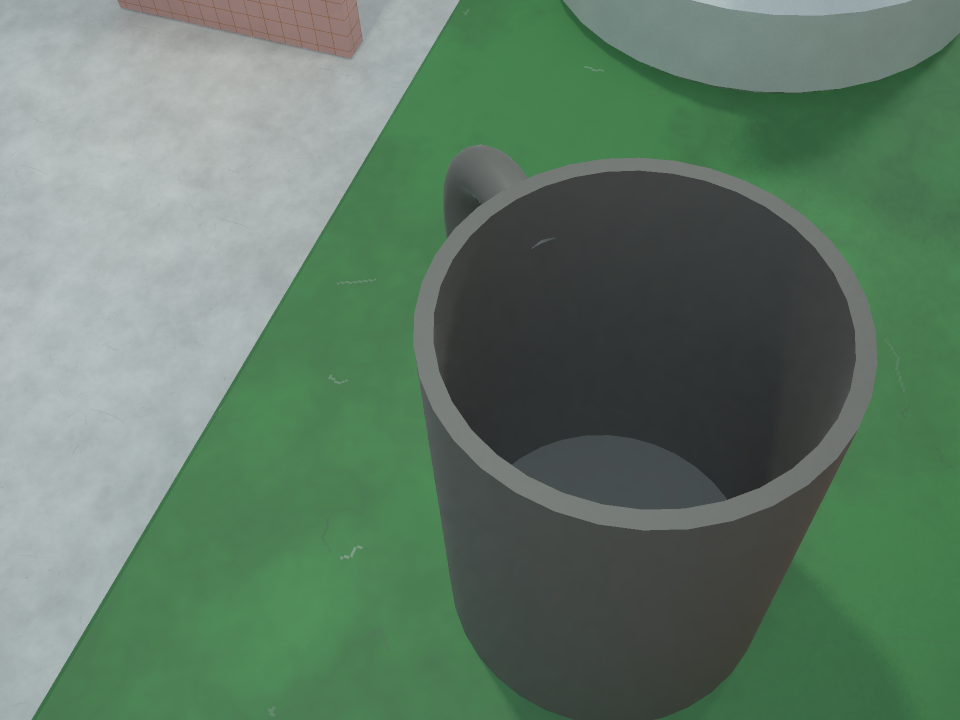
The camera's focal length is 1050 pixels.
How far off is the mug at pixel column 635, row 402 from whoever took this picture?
0.232 m

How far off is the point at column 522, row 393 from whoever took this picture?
0.221 m

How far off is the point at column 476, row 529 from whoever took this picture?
0.164 m

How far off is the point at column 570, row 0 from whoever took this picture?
0.332 m

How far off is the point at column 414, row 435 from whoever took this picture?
0.252 m

